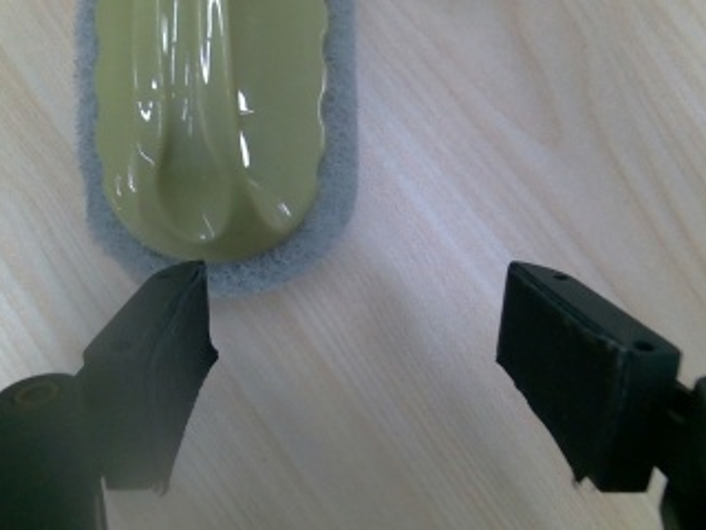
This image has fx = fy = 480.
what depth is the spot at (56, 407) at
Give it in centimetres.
5.9

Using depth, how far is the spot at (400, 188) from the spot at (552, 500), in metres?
0.117

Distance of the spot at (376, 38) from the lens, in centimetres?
15.9

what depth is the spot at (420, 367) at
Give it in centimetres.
16.2

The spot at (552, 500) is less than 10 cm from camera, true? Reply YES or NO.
NO

